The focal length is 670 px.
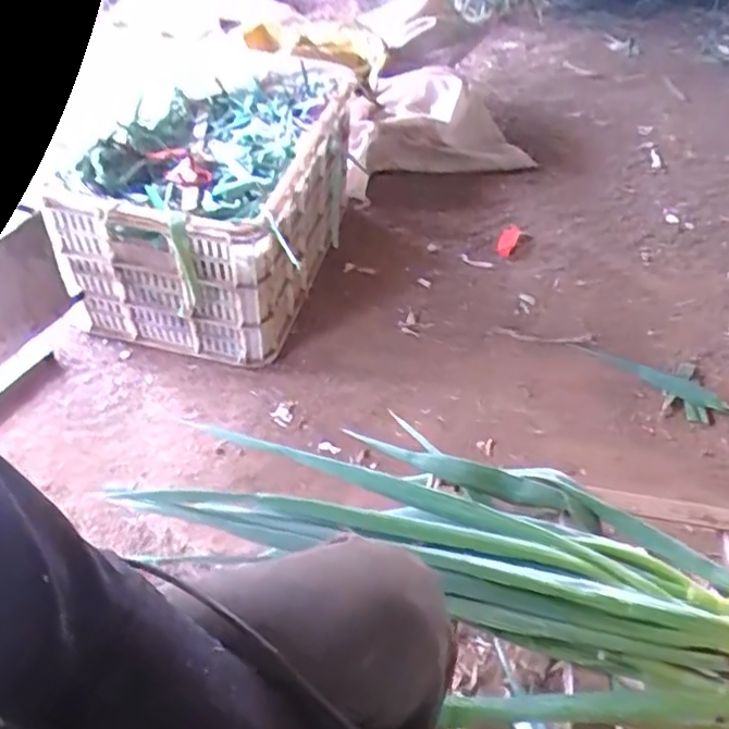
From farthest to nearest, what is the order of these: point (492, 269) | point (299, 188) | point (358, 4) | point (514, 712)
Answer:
point (358, 4)
point (492, 269)
point (299, 188)
point (514, 712)

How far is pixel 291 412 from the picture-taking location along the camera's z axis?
46.87 inches

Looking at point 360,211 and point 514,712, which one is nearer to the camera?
point 514,712

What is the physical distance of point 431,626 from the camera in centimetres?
41.4

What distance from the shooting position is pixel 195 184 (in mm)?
1202

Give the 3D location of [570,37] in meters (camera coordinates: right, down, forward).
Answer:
(0.720, -1.142, 2.343)

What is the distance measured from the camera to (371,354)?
1.37 metres

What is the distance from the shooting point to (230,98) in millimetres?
1460

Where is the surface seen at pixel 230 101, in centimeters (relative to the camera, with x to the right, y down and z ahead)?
(-29.1, -57.0, 145.3)

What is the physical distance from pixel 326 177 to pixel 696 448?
34.79 inches

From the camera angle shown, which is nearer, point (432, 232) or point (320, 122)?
point (320, 122)

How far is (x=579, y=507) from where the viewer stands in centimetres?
76.6

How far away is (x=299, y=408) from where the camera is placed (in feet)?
3.94

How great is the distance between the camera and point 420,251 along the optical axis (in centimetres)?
151.5

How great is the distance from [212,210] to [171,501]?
609mm

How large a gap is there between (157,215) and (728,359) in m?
1.16

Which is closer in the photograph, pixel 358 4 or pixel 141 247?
pixel 141 247

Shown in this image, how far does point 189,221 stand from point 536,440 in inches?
27.61

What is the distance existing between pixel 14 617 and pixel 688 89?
2.48 m

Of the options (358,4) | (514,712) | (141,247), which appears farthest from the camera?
(358,4)

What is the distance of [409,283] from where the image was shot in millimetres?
1453

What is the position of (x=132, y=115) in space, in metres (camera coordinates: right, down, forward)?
(-0.461, -0.493, 1.330)

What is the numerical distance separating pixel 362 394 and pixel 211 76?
0.86m
